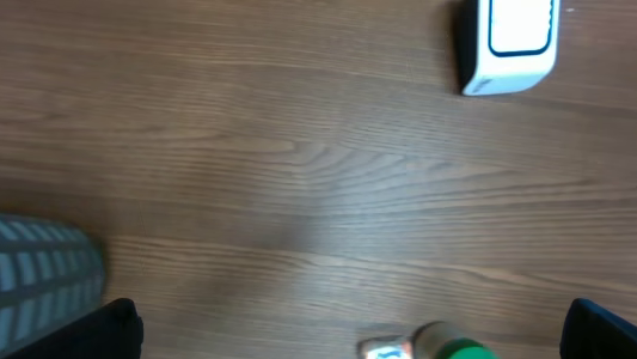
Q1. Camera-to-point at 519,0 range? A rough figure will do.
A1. ~40 cm.

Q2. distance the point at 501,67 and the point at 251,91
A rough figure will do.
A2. ~28 cm.

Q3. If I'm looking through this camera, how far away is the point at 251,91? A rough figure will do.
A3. ~45 cm.

